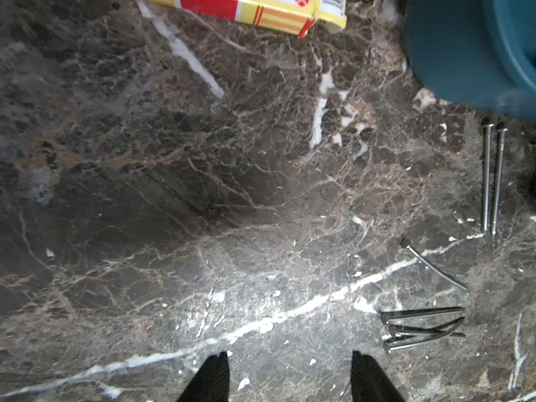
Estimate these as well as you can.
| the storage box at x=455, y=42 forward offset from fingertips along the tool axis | 7.5 centimetres. |
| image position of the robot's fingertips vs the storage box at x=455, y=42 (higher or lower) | Lower. |
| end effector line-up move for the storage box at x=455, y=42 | Right by 7.2 centimetres; up by 9.7 centimetres. |
